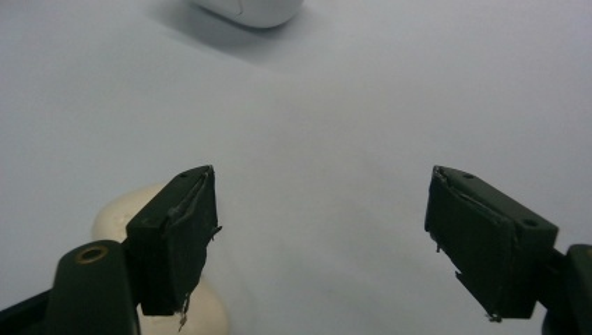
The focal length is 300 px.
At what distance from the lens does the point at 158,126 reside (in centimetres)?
21.4

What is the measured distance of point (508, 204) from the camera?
0.073 metres

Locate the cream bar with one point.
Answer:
(133, 210)

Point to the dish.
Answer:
(252, 10)

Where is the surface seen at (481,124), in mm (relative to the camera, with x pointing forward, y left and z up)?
(216, -133, 30)

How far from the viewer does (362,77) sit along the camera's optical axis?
9.38 inches

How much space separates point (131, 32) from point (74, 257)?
262mm

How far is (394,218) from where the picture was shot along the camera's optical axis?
0.181 meters

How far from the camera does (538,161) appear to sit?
0.201 meters

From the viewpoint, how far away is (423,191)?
18.9cm

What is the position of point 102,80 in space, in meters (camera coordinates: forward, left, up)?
(0.236, 0.151, 0.068)

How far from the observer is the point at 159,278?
0.068 metres

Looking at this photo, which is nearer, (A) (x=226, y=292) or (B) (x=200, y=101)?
(A) (x=226, y=292)

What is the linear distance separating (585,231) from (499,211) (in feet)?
0.544

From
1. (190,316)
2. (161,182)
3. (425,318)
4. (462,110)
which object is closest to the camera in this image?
(190,316)

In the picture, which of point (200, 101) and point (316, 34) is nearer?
point (200, 101)

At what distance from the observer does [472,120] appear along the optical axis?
217mm

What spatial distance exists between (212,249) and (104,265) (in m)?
0.114

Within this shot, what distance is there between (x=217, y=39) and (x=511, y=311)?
26.5 centimetres
